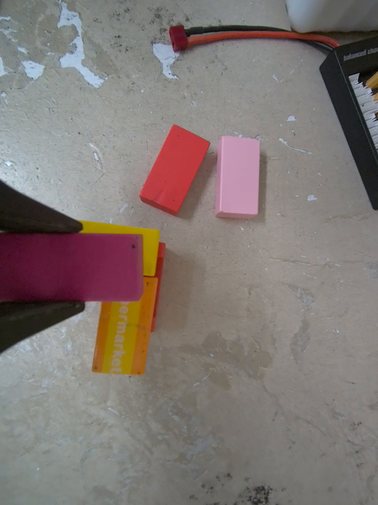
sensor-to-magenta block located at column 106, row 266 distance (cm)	8.3
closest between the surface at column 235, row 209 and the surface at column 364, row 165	surface at column 235, row 209
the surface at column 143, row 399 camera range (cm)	16.3
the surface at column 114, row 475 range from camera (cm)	15.7
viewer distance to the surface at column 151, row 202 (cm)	16.3
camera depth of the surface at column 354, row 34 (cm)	20.2
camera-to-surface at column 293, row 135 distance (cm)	19.3
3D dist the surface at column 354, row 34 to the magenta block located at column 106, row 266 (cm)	29.0
